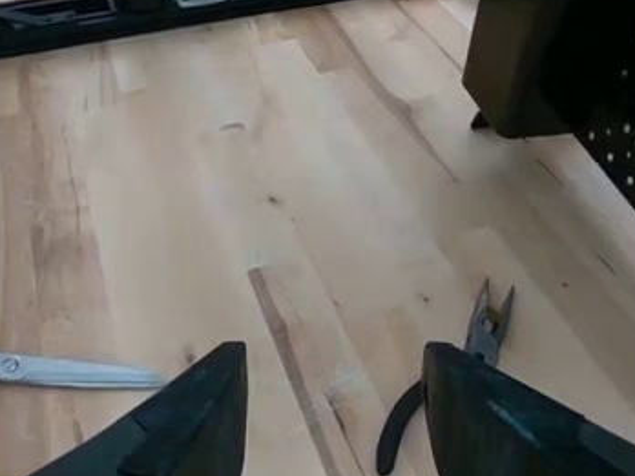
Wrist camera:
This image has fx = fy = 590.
Question: Will moving the gripper forward by 600mm undershoot the dark-handled pliers @ (489, 320) at the fingertips?
A. No
B. Yes
Answer: A. No

Question: Quick check: does the dark-handled pliers @ (489, 320) need to move right to match the stationary gripper's horizontal position?
A. Yes
B. No
Answer: B. No

